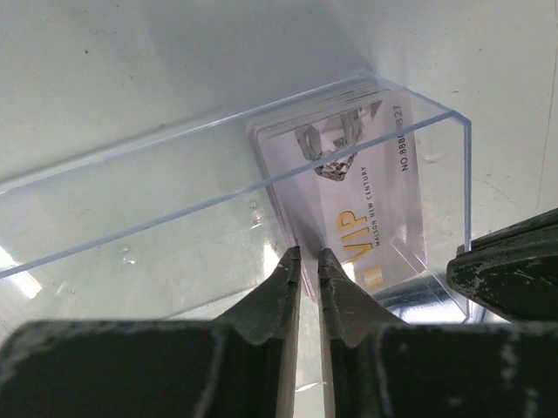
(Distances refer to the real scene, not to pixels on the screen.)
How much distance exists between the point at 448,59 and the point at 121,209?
151 mm

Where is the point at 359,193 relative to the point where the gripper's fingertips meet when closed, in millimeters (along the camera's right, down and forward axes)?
(17, -25, -10)

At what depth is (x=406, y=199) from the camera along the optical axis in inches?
5.73

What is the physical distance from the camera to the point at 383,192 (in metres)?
0.141

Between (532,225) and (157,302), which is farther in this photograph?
(157,302)

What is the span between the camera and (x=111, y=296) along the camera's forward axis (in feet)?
0.602

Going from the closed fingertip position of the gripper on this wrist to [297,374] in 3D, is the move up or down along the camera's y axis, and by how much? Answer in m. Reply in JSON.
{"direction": "down", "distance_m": 0.087}

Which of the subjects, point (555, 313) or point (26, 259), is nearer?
point (555, 313)

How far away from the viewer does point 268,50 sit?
0.459ft

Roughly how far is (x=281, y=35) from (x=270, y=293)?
95 millimetres

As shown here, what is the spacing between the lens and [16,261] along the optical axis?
0.546ft

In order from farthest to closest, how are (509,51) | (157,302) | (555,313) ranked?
(157,302) → (509,51) → (555,313)

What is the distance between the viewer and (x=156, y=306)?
19.2 cm

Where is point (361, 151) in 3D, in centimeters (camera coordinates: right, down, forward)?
(2.9, -2.0, 13.0)

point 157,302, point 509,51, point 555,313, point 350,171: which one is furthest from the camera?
point 157,302

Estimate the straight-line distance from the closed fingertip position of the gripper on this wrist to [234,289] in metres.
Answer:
0.062

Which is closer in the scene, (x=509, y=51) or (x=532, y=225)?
(x=532, y=225)

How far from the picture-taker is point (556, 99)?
0.559ft

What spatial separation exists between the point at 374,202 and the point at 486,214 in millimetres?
98

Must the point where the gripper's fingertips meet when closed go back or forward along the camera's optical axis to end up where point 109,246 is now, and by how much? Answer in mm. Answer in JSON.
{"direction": "forward", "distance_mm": 22}

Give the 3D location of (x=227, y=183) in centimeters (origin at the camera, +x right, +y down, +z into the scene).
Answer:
(-2.2, -1.1, 16.4)

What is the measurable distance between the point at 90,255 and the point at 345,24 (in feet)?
0.470

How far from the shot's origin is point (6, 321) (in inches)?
7.11

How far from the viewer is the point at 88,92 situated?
13.8 cm

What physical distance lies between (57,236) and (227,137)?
3.24 inches

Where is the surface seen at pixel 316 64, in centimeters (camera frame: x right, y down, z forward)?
(1.5, -5.6, 14.5)

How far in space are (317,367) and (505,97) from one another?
0.189 meters
